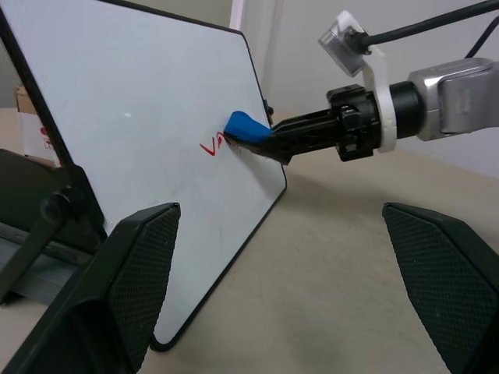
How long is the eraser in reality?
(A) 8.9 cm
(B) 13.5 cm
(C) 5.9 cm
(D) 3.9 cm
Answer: (D)
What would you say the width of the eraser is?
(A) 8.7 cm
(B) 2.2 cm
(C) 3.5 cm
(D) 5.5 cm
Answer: (B)
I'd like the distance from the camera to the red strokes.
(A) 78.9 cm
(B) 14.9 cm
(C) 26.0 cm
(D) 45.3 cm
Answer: (C)
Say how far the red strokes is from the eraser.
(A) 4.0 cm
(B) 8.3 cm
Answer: (A)
